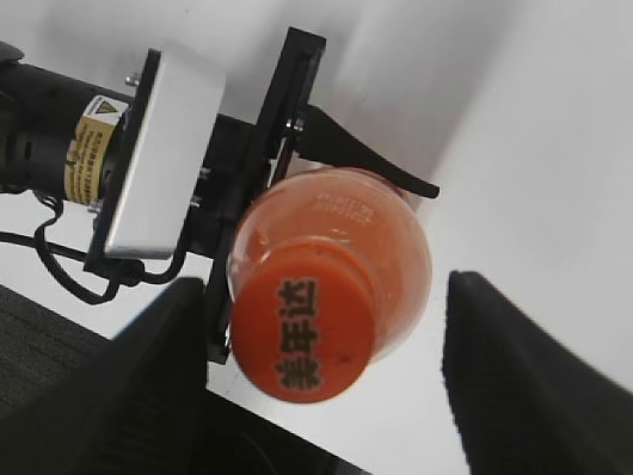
<question>How much distance separates the camera from the cap at (x=302, y=338), in centimetres?</question>
<answer>11.4 cm</answer>
<question>how far away is the cap at (x=302, y=338) from the point at (x=487, y=444)
In centimetres, please.</question>
<answer>3.8 cm</answer>
<question>How far away does the point at (x=487, y=444) sit from the point where this was shot, in centimetres?</question>
<answer>9.6 cm</answer>
<question>Can you tell if the point at (x=565, y=301) is closer to the camera than the point at (x=596, y=451)? (Y/N)</question>
<answer>N</answer>
